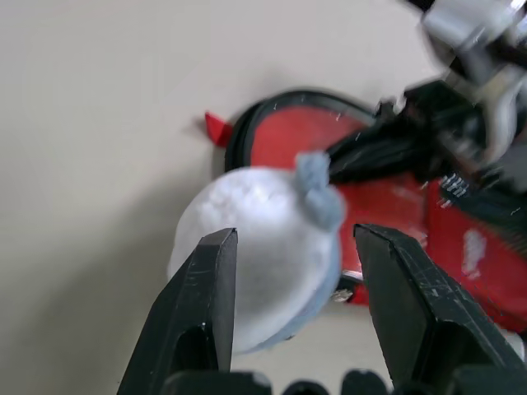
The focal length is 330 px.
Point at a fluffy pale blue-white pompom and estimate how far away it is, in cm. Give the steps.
Position in the image: (263, 246)
Endpoints: (232, 170), (288, 337)
Size in pixels = √((288 - 232)² + (337 - 170)²) = 176 px
Actual size ≈ 6.8 cm
Depth = focal length × actual size / size in pixels = 330 × 6.8 / 176 = 12.8 cm
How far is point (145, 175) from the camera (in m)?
0.176
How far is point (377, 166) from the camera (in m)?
0.199
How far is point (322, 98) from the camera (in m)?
0.248
